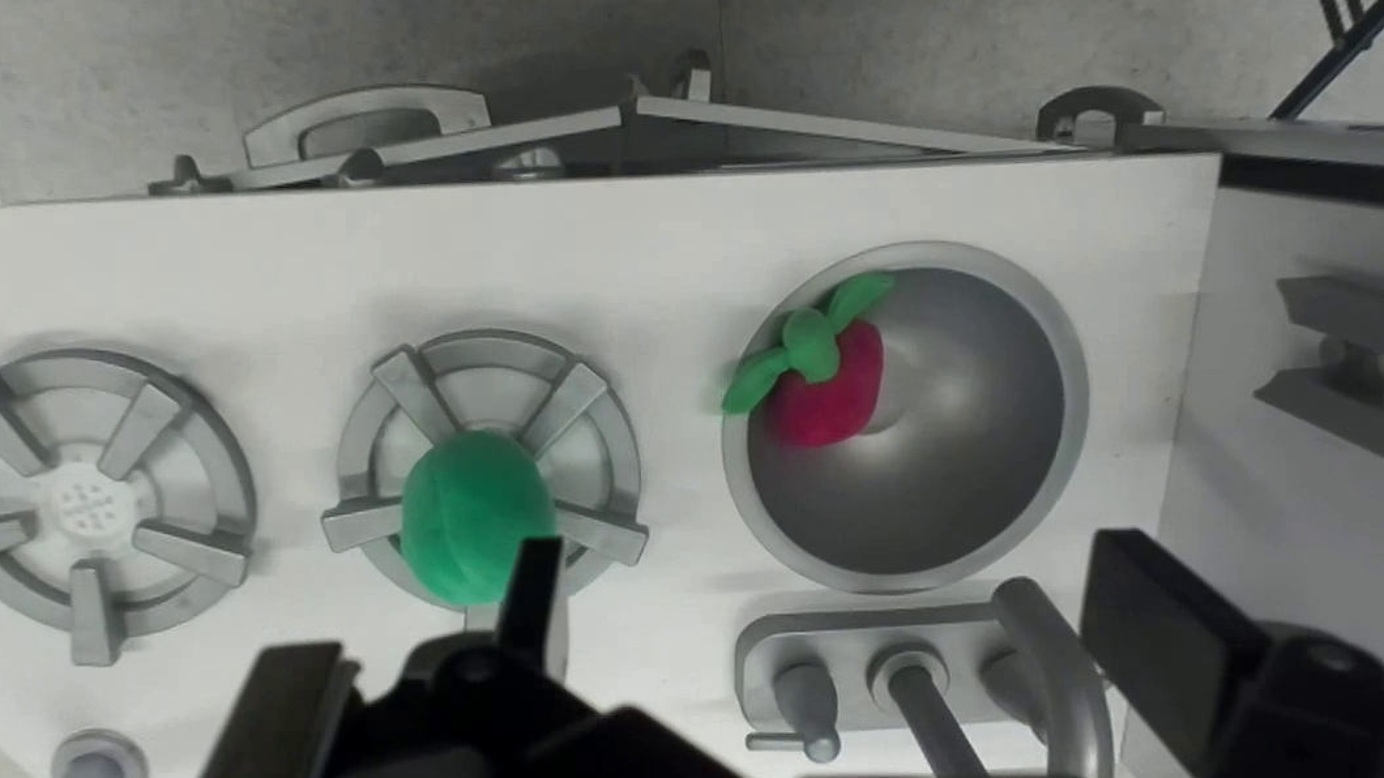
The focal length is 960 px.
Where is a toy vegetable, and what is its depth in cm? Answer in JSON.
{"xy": [836, 392], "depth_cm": 40.4}
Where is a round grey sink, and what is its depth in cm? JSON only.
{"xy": [960, 511], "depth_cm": 43.6}
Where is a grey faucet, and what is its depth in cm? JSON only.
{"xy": [928, 697], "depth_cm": 40.8}
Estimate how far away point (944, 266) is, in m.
0.401
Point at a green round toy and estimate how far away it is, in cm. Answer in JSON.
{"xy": [477, 516], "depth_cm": 34.4}
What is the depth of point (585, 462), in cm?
41.7
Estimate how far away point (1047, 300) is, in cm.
40.3
